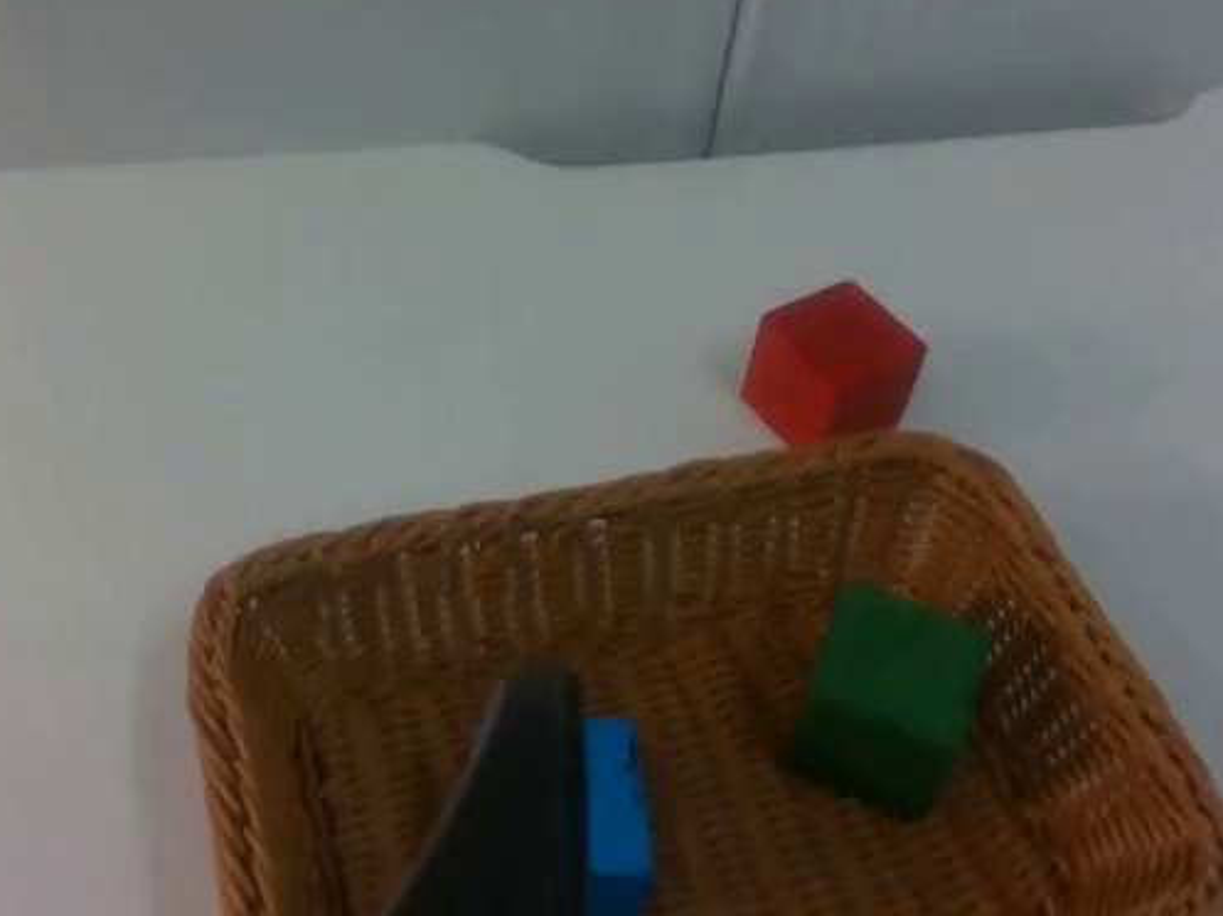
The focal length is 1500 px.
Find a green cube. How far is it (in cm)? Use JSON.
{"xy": [899, 670], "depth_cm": 48.2}
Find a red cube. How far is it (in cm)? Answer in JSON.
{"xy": [832, 368], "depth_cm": 60.0}
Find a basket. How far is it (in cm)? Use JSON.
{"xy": [350, 651], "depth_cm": 52.0}
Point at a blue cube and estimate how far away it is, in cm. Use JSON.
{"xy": [618, 853], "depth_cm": 43.5}
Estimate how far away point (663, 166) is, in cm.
77.3
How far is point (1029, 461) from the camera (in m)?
0.640
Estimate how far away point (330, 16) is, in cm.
70.7
